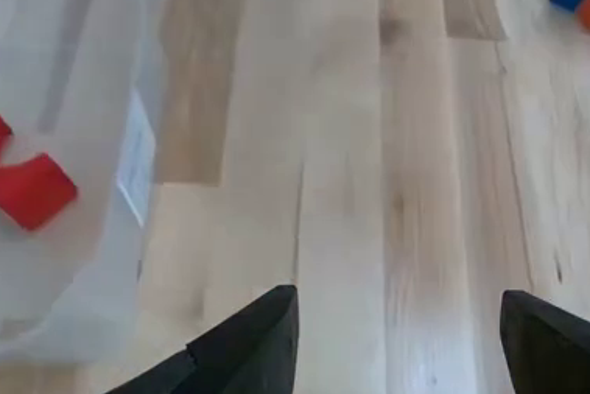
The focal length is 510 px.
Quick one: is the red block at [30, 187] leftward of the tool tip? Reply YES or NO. YES
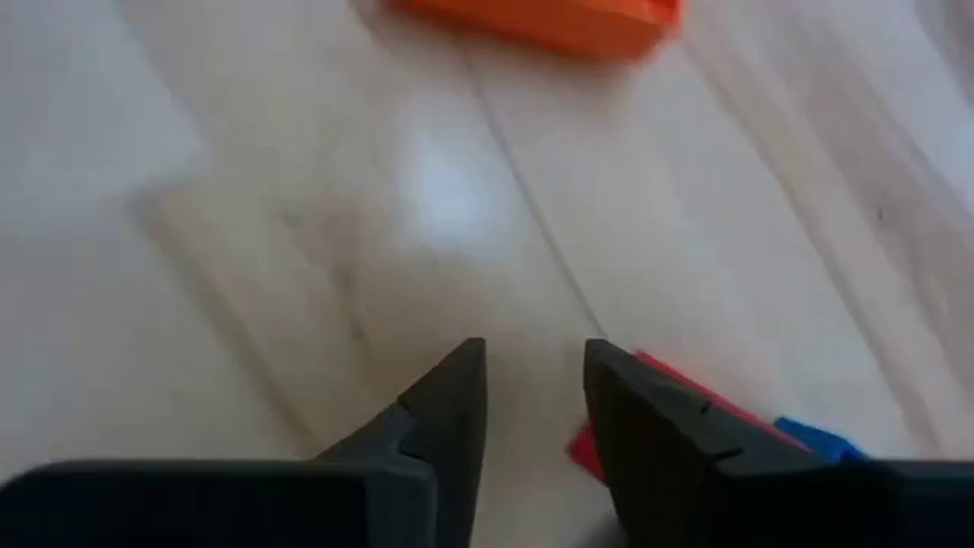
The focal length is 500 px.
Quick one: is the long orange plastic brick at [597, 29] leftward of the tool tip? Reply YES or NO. NO
